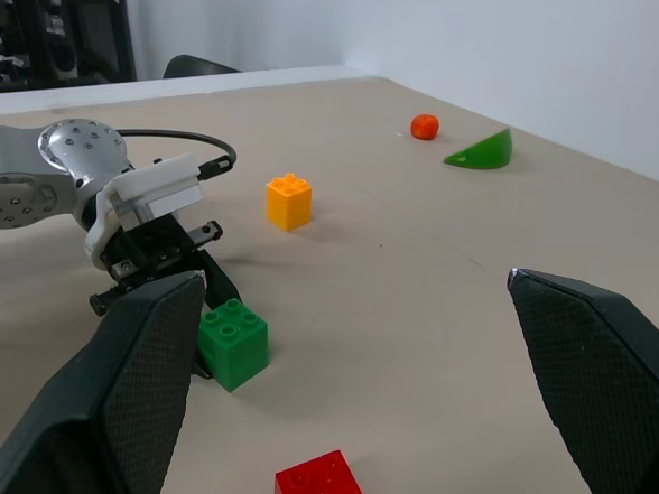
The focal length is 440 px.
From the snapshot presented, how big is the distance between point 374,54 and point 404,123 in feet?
1.009

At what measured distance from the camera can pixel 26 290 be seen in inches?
12.05

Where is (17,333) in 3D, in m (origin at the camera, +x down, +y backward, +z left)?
(0.055, -0.275, 0.199)

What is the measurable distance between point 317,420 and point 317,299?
0.100 meters

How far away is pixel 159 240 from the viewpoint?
0.271 meters

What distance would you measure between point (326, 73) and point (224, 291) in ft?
2.421

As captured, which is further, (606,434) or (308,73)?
(308,73)

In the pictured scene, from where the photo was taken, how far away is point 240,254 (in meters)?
0.364

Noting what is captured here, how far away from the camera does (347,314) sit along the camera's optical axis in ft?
1.037

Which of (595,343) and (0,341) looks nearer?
(595,343)

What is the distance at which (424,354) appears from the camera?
0.289 metres

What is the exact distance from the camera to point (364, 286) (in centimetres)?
34.5

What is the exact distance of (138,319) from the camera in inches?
2.75

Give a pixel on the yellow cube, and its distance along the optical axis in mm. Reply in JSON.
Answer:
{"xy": [288, 201], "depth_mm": 378}

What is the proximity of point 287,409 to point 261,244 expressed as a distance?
16.3 cm

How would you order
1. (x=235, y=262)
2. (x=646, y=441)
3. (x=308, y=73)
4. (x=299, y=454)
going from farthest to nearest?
(x=308, y=73), (x=235, y=262), (x=299, y=454), (x=646, y=441)

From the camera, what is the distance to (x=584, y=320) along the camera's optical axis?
7.6 cm

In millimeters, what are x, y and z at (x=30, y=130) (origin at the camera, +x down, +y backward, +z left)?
(-75, -278, 193)
